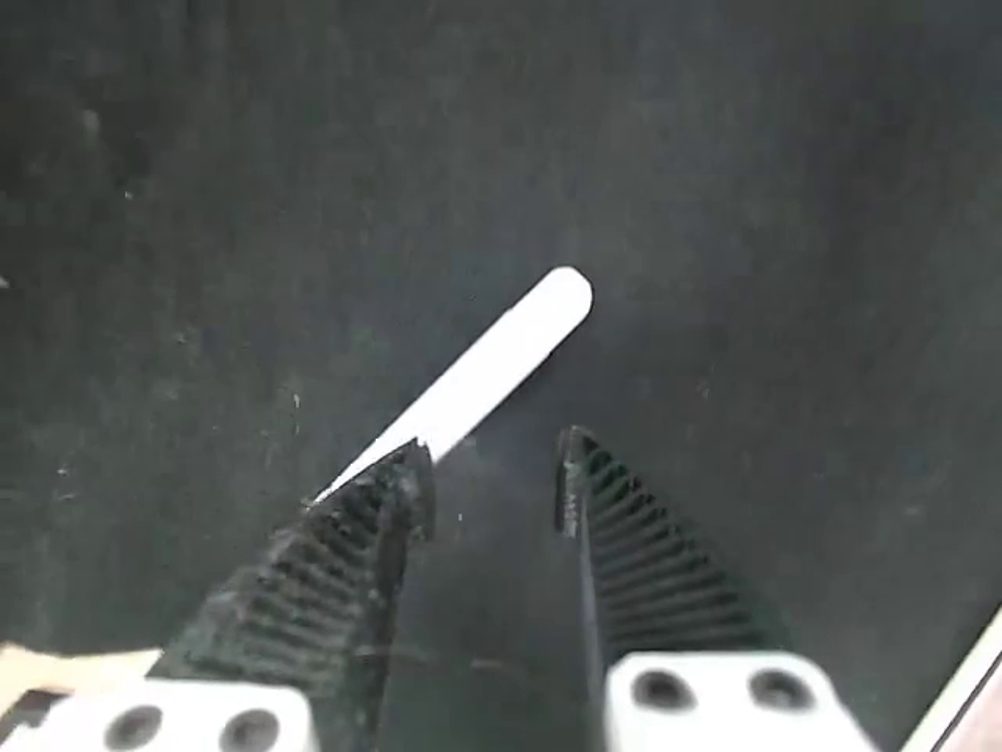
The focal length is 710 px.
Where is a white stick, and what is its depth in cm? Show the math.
Position in the image: (493, 361)
Opposite edges: (437, 378), (480, 423)
Size in the image = √((480 - 437)² + (423 - 378)²) = 62 px
True size ≈ 1.5 cm
Depth = focal length × true size / size in the image = 710 × 1.5 / 62 = 17.2 cm
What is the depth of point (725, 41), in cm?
16.5
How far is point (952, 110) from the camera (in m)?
0.18
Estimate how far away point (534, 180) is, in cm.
16.3
